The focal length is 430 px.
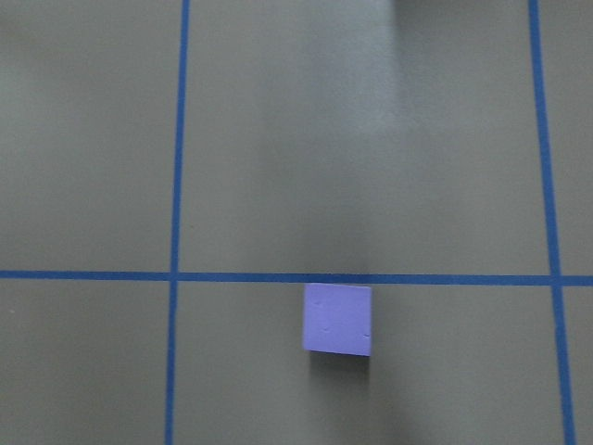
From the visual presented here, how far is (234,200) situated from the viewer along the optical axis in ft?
1.668

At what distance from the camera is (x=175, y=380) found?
0.496m

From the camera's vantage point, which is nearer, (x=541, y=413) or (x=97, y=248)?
(x=541, y=413)

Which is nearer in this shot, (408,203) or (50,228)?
(408,203)

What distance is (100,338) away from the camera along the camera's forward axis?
1.711ft

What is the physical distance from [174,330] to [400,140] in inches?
13.43

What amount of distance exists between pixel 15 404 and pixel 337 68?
57.6 cm

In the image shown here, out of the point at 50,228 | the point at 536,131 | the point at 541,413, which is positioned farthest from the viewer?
the point at 50,228

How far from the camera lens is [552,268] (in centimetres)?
43.4

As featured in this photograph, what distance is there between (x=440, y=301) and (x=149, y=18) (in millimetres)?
504

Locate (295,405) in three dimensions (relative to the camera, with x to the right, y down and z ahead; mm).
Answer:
(-2, 202, 467)

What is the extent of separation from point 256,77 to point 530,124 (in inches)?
12.37

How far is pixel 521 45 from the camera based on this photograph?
465 mm

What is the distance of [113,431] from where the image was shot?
500mm

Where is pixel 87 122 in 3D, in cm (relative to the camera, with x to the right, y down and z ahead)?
(-27.4, -12.9, 56.1)

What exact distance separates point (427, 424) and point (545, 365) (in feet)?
0.430

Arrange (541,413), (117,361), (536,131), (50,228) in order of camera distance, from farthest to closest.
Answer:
(50,228) → (117,361) → (536,131) → (541,413)

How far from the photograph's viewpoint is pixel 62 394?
0.523 metres

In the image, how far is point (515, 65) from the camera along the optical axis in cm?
46.4

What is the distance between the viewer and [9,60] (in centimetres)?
59.7

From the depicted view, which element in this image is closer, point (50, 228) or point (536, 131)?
point (536, 131)

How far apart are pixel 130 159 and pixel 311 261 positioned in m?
0.266

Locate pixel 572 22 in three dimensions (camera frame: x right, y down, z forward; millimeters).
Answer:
(298, -215, 460)
